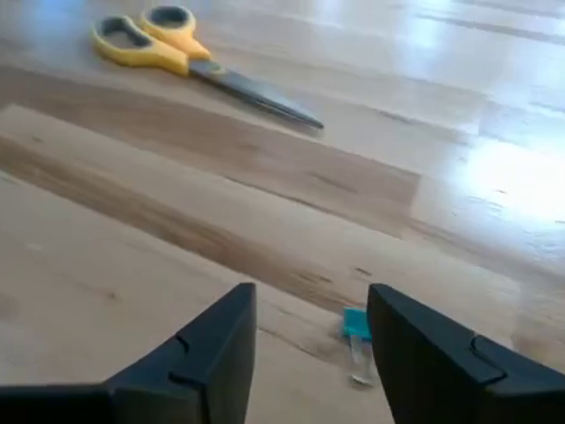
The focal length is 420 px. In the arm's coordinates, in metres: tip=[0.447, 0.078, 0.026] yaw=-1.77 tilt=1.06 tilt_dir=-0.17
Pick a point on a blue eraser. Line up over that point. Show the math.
Blue eraser: pixel (356, 328)
Going straight down, the gripper lands at: (316, 357)
Offset right in the picture ≈ 0.014 m
Offset up in the picture ≈ 0.010 m
Picture right, in the arm's axes = (cos(yaw), sin(yaw)) = (cos(-1.77), sin(-1.77)) = (-0.198, -0.980)
Picture up, in the arm's axes = (-sin(yaw), cos(yaw)) = (0.980, -0.198)
Move = offset right × picture right + offset up × picture up = 0.014 × (-0.198, -0.980) + 0.010 × (0.980, -0.198) = (0.007, -0.016) m
Target = tip + move = (0.447, 0.078) + (0.007, -0.016) = (0.454, 0.062) m
Distance to move = √(0.007² + (-0.016)²) = 0.017 m
Lined up to begin with (within 0.02 m)? 0.017 < 0.02, so yes
